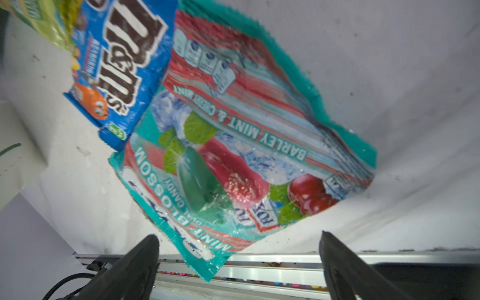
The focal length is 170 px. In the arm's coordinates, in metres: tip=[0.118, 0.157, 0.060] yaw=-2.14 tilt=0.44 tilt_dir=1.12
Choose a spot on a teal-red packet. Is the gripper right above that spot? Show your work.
Teal-red packet: pixel (237, 159)
Going straight down, the gripper lands at: (242, 224)
Error right in the picture ~ -0.005 m
Error up in the picture ~ 0.039 m
Picture right, in the arm's axes = (cos(yaw), sin(yaw)) = (cos(-2.14), sin(-2.14)) = (-0.539, -0.842)
Picture up, in the arm's axes = (-sin(yaw), cos(yaw)) = (0.842, -0.539)
Move = error right * picture right + error up * picture up = -0.005 * (-0.539, -0.842) + 0.039 * (0.842, -0.539) = (0.036, -0.017) m
Goal = tip + move = (0.118, 0.157) + (0.036, -0.017) = (0.154, 0.140) m
Distance to move = sqrt(0.036**2 + (-0.017)**2) = 0.040 m
Lined up (within 0.02 m)? 0.040 >= 0.02, so no
